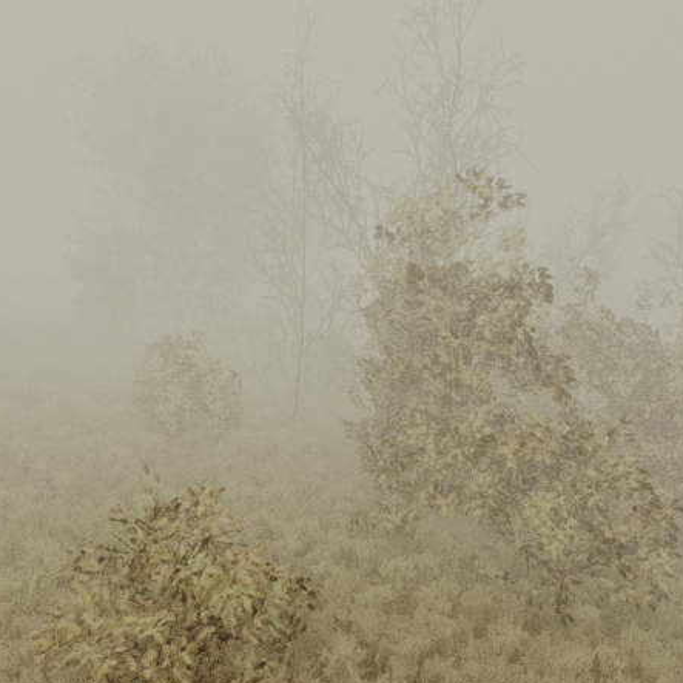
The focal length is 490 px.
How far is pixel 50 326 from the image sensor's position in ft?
98.6

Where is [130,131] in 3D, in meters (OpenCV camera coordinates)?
(-9.65, -9.54, 23.56)

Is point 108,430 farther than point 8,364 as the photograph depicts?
No

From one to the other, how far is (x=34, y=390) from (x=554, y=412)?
1582 cm

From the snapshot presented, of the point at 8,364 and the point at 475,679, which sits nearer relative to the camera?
the point at 475,679

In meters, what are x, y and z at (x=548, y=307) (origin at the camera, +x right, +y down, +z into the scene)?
(7.20, -1.13, 17.04)

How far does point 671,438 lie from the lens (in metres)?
10.1

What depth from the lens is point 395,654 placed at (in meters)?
6.46

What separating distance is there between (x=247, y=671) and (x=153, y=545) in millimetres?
1337

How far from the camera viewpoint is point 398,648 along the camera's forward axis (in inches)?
238

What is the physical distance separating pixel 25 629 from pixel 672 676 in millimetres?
8270

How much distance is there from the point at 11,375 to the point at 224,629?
59.2ft

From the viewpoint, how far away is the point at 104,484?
961 cm

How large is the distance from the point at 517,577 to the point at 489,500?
5.57ft

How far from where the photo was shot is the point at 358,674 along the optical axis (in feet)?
18.7

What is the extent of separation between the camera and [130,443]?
12324 mm

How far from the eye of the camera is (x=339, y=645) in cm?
573

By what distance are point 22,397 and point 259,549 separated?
13276 mm

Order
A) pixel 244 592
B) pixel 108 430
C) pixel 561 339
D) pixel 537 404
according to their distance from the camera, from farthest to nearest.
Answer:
pixel 537 404 > pixel 108 430 > pixel 561 339 > pixel 244 592

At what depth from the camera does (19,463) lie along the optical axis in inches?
400

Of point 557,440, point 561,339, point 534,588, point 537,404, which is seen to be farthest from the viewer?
point 537,404

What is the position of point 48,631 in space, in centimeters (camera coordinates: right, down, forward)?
(-240, 239, 399)

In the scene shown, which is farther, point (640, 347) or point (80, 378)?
point (80, 378)
